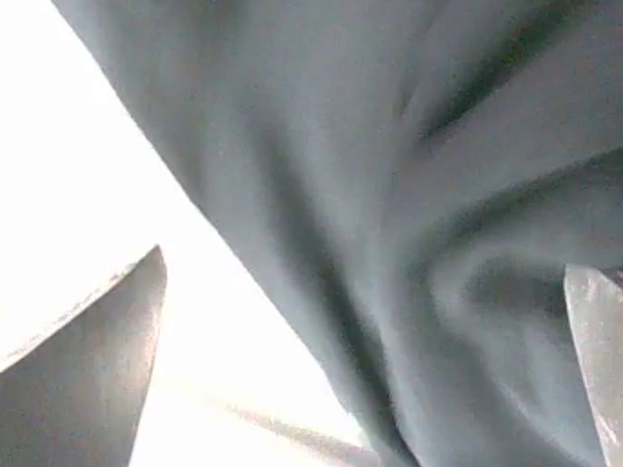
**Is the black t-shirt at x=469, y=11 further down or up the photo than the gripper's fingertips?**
In the photo, the black t-shirt at x=469, y=11 appears further up.

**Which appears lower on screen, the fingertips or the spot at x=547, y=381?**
In the image, the spot at x=547, y=381 appears lower than the fingertips.

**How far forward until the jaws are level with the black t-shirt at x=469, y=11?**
The black t-shirt at x=469, y=11 is 0.033 m ahead.

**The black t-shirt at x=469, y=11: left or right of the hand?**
The black t-shirt at x=469, y=11? right.

